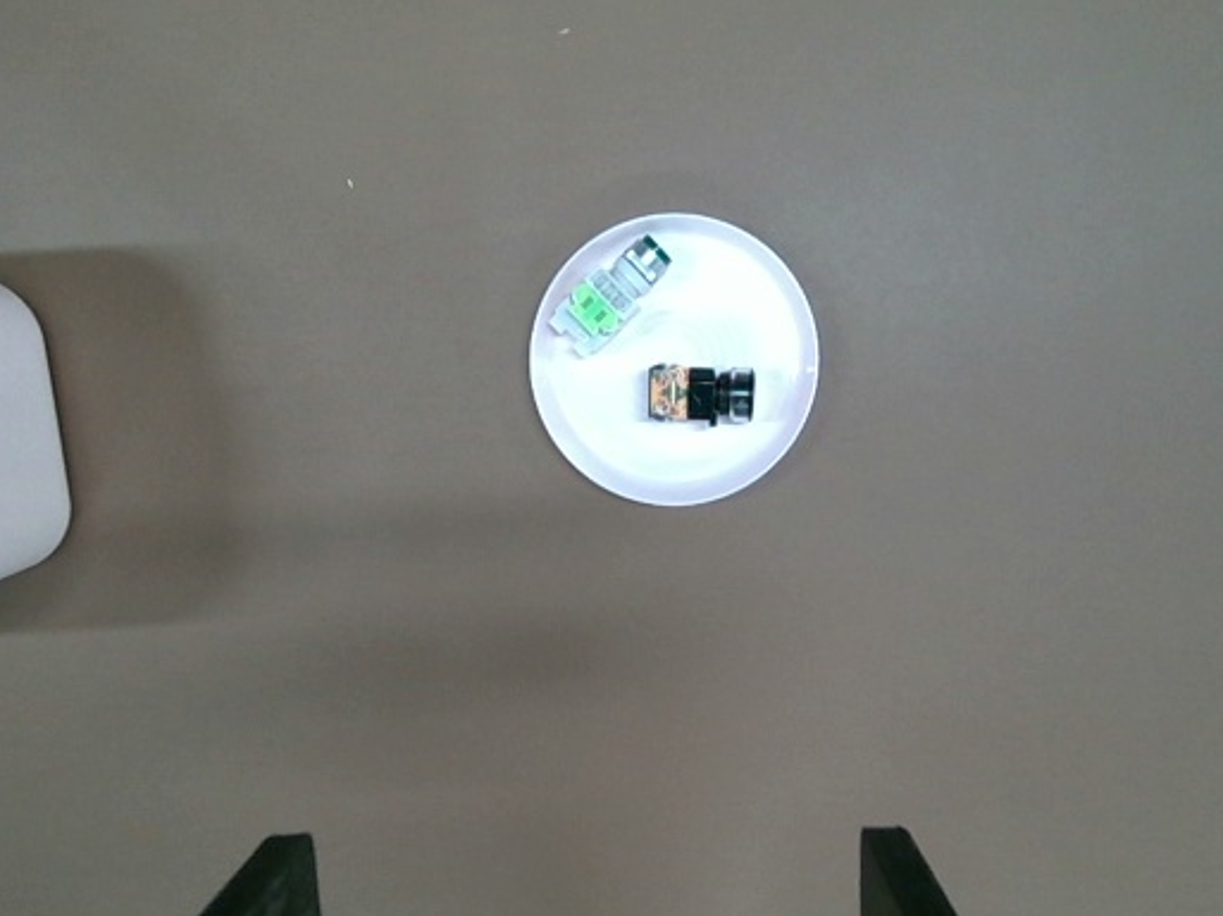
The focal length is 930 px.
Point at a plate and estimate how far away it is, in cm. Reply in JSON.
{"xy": [725, 306], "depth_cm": 59.5}
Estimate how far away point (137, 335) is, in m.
0.615
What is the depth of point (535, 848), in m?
0.663
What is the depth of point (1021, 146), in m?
0.574
